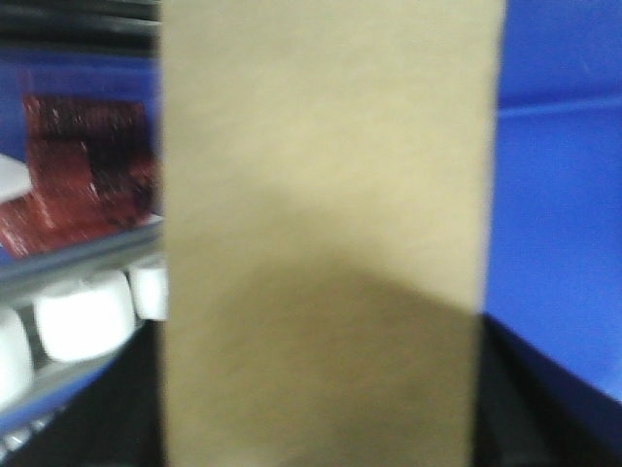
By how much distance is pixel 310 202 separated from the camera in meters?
0.07

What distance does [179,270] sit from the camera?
7.6cm

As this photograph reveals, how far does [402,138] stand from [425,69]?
11 millimetres

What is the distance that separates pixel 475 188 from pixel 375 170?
0.052 feet

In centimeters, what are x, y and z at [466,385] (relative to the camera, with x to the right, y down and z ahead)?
(2.5, 2.7, 7.7)

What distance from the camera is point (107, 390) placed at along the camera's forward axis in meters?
0.08

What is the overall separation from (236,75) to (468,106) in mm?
36

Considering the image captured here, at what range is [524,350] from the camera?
84 mm

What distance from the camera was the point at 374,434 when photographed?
0.08 metres

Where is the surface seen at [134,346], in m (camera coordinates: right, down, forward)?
(-0.031, 0.023, 0.087)

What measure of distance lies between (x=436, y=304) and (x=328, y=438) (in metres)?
0.03

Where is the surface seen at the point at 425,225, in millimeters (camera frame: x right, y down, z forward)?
(18, 1, 76)

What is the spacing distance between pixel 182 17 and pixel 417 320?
0.06 meters

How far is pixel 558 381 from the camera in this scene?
7.5cm

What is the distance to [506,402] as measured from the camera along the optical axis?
3.00 inches

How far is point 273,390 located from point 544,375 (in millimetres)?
43

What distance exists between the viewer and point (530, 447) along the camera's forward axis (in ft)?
0.22

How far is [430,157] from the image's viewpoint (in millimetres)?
75
